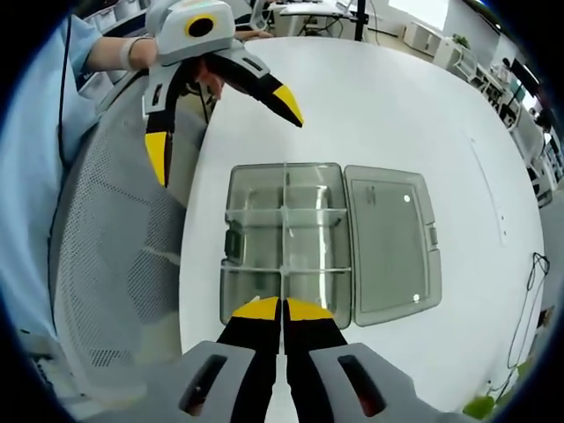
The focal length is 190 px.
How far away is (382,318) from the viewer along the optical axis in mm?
139

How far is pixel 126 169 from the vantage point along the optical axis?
17.8 centimetres

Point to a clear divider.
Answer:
(284, 238)

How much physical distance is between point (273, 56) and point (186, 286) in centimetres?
54.2

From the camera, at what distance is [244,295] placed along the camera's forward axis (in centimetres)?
18.9

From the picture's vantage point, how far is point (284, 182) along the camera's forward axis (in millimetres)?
217

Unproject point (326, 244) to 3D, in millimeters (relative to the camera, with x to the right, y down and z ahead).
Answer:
(48, 32, 200)

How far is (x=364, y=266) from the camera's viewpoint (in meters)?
0.163

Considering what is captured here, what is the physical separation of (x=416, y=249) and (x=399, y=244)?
0.024 meters

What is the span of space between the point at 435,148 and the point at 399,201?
182 millimetres

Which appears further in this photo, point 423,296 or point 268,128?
point 268,128

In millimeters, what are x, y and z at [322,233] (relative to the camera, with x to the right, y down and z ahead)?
(45, 20, 204)

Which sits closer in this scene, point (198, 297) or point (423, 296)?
point (423, 296)

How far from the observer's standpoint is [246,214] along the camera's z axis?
0.174m

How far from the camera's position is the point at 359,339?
162mm

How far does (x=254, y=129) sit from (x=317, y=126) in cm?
9.8

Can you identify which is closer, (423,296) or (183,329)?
(423,296)

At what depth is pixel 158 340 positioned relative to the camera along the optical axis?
167 mm
